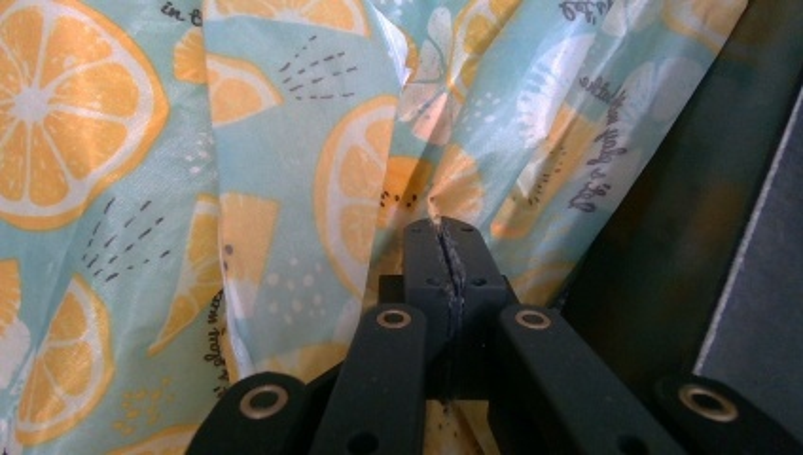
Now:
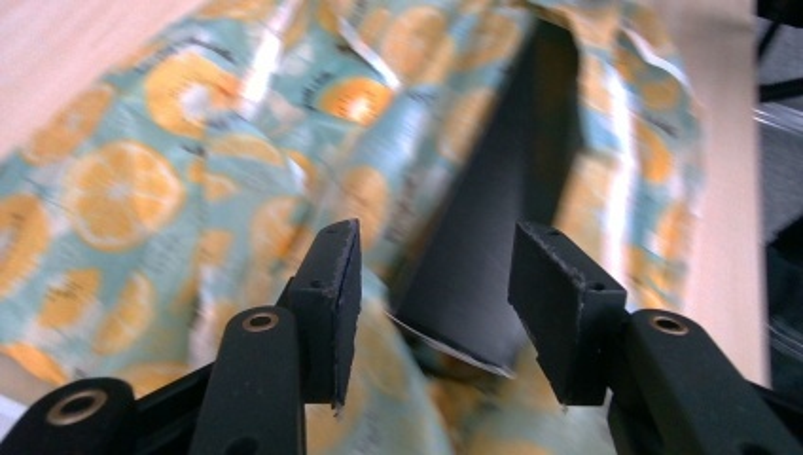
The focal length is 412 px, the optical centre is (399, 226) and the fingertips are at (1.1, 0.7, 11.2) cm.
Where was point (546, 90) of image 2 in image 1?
out of view
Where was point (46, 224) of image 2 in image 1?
out of view
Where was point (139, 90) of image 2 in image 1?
out of view
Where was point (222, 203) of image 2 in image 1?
[249, 131]
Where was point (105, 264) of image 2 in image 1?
[22, 252]
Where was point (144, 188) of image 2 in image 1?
[87, 98]
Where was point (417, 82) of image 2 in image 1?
out of view
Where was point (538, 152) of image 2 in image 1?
out of view
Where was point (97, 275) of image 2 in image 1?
[13, 273]
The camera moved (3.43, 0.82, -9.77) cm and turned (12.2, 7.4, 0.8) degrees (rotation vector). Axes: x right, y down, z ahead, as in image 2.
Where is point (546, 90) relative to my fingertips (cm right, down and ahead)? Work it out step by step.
In image 1: out of view, so can't triangulate
Depth ≈ 22.7 cm
Right of the camera = (x - centre x) × depth / focal length = (546 - 399) × 22.7 / 412 = 8.1 cm
Down from the camera = (y - centre y) × depth / focal length = (90 - 226) × 22.7 / 412 = -7.5 cm
From the fingertips = (right, down, depth) - fingertips = (8.1, -7.5, 22.7) - (1.1, 0.7, 11.2) = (7.0, -8.2, 11.5) cm
Between the fingers? no
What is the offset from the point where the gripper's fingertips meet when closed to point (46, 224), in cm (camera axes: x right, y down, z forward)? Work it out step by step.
In image 1: out of view, so can't triangulate
Depth ≈ 17.5 cm
Right of the camera ≈ -15.2 cm
Down from the camera ≈ -0.1 cm
From the fingertips = (right, down, depth) - fingertips = (-15.2, -0.1, 17.5) - (1.1, 0.7, 11.2) = (-16.3, -0.8, 6.3) cm
Between the fingers? no
